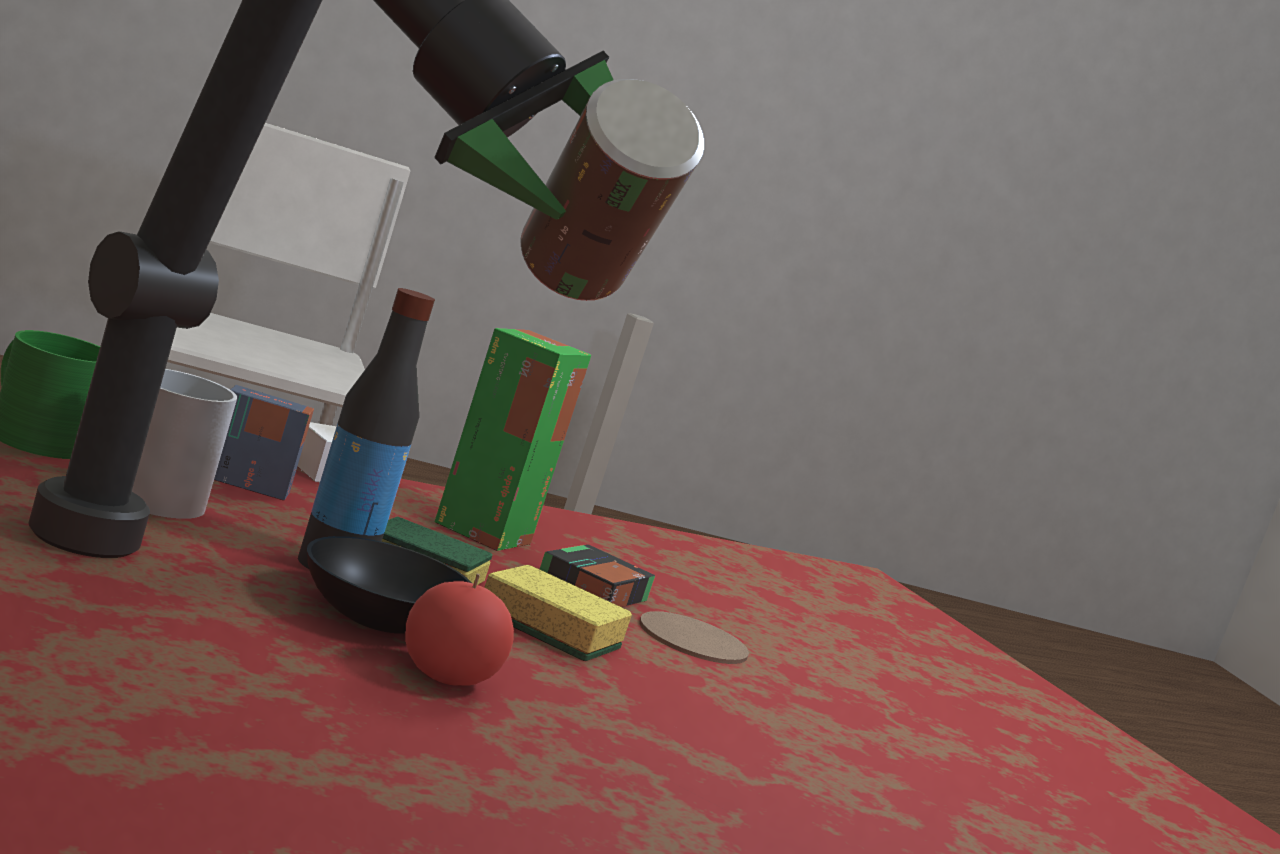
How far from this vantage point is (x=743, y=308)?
4.662m

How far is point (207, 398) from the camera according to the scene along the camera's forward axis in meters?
1.332

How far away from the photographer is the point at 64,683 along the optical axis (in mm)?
929

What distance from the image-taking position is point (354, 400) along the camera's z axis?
4.082ft

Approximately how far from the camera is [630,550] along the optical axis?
1646 millimetres

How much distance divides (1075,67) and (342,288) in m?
2.230

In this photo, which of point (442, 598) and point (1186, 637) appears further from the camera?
point (1186, 637)

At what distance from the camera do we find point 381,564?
1.258 meters

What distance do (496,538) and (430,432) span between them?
3.079m

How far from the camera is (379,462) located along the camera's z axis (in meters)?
1.247

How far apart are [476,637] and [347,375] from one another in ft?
6.514

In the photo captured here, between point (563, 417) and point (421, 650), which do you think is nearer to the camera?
point (421, 650)

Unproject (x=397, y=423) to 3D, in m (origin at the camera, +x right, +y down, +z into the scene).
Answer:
(-0.188, -0.003, 1.244)

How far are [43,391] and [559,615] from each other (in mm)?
463

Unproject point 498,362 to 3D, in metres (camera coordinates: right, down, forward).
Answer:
(-0.130, -0.059, 1.478)

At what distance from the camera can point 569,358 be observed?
1.472 meters

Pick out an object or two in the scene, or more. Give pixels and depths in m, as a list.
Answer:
- mug [44, 391]: 1.314 m
- bottle [373, 433]: 1.240 m

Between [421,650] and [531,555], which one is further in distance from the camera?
[531,555]
